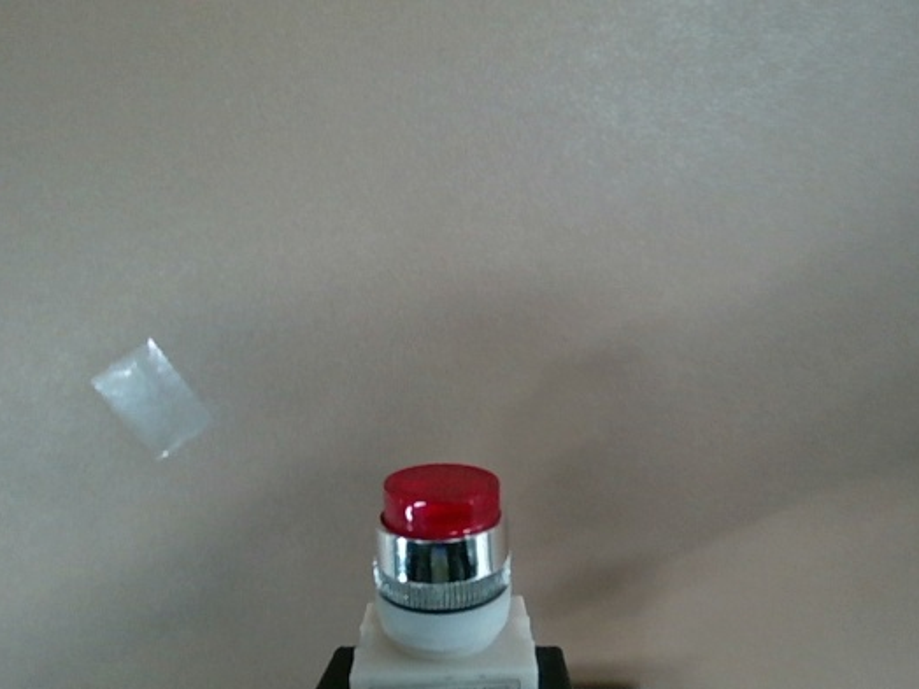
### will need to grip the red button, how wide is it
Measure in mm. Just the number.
22

